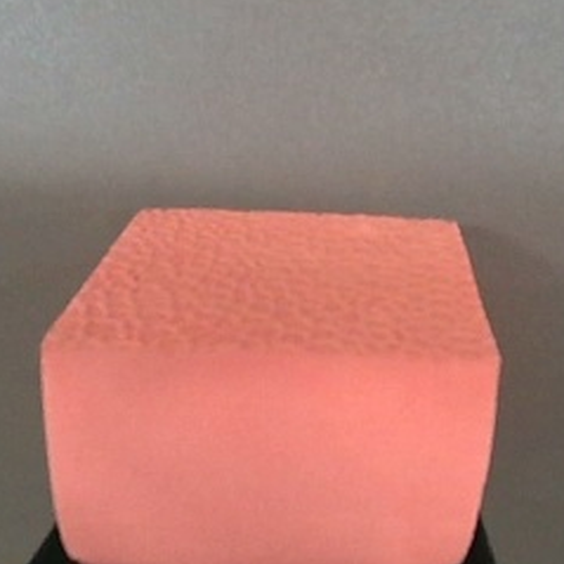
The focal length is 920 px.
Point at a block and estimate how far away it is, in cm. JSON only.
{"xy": [270, 383], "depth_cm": 12.4}
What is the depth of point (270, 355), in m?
0.122
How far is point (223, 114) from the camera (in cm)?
18.3
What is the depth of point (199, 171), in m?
0.187
